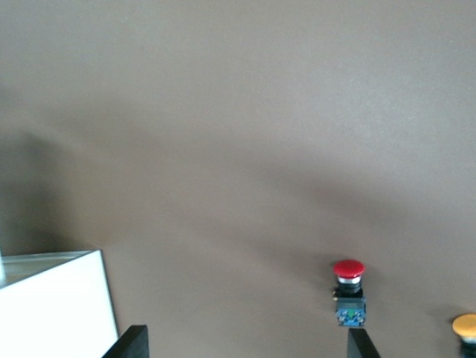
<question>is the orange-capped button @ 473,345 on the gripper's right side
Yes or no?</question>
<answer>Yes</answer>
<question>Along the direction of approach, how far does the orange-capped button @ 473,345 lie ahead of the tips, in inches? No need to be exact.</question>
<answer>8 in</answer>
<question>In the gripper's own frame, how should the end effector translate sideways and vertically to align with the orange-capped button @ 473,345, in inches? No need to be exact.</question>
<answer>Right 10 in / down 5 in</answer>
